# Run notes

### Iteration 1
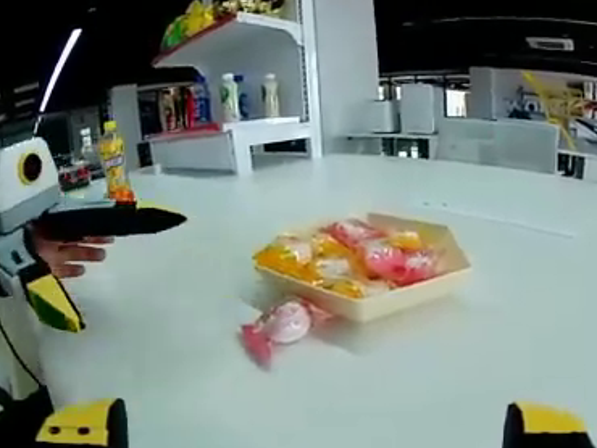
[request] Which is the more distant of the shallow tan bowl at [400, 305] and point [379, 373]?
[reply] the shallow tan bowl at [400, 305]
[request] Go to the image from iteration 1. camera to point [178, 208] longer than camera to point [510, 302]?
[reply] yes

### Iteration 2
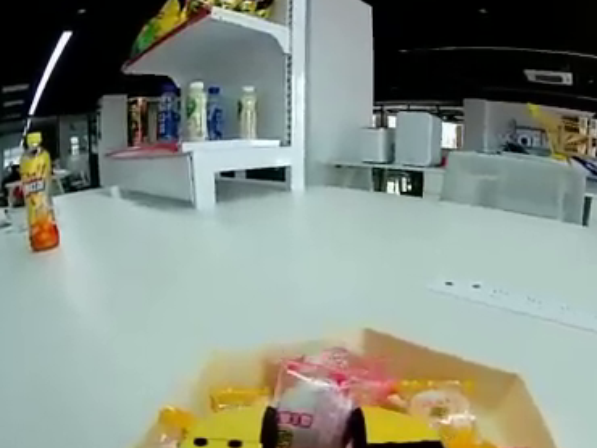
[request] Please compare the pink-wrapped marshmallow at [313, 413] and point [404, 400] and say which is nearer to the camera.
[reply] the pink-wrapped marshmallow at [313, 413]
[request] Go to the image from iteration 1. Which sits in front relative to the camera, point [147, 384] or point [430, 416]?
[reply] point [430, 416]
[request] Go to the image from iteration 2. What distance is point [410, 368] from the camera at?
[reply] 18.6 cm
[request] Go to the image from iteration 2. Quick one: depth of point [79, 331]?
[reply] 26.5 cm
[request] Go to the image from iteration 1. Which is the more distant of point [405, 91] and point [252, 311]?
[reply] point [405, 91]
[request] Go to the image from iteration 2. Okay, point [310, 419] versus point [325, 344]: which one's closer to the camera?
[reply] point [310, 419]
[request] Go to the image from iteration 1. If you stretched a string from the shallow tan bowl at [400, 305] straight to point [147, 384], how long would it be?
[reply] 20.2 cm
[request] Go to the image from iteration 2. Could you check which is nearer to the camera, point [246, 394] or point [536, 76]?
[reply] point [246, 394]
